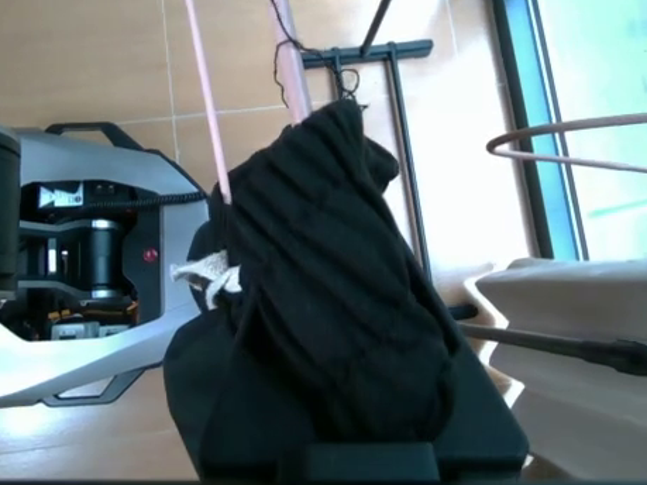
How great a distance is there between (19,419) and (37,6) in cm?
116.0

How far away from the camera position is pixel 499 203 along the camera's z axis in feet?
4.381

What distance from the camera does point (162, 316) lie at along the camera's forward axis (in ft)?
3.167

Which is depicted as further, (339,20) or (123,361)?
(339,20)

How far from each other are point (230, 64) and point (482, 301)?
0.987 metres

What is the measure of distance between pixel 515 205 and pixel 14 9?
1556 millimetres

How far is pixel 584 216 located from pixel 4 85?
1.706 meters

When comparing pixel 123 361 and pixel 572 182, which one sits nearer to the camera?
pixel 123 361

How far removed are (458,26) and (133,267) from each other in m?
1.149

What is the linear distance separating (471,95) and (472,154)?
0.179m

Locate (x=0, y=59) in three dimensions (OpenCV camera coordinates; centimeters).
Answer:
(-92.1, -52.1, 122.8)

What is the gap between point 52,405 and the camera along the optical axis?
966 millimetres

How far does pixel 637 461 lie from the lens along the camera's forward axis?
2.843 feet

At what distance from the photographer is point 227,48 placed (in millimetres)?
1295

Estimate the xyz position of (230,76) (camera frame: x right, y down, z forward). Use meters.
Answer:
(-0.269, -0.477, 1.289)

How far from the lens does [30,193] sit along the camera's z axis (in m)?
0.956

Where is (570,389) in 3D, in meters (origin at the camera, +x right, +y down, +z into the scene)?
(0.551, 0.330, 1.044)

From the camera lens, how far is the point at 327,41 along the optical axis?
1.328 metres

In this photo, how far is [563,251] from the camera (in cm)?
133.7

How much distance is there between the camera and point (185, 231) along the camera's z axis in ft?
3.304
